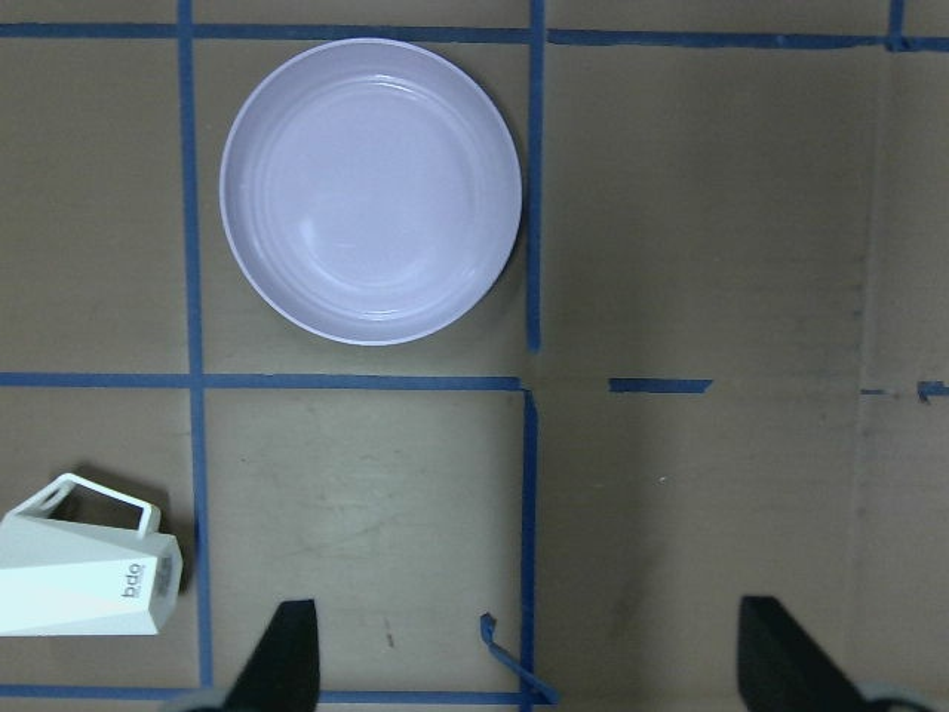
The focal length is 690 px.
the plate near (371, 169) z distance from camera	47.3 centimeters.
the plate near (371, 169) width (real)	20.1 centimeters.
